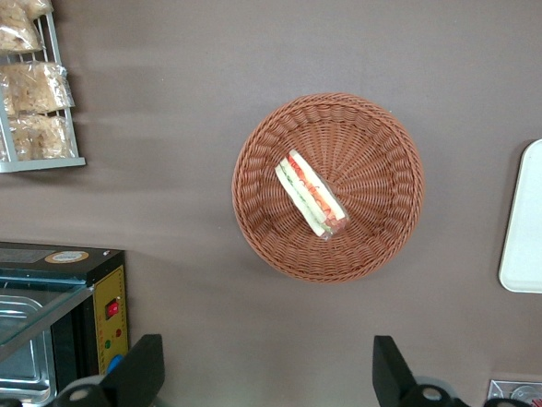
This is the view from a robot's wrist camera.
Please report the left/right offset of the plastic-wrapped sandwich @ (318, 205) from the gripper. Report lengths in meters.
0.043 meters right
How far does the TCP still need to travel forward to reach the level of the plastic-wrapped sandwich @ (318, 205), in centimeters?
34.4 centimeters
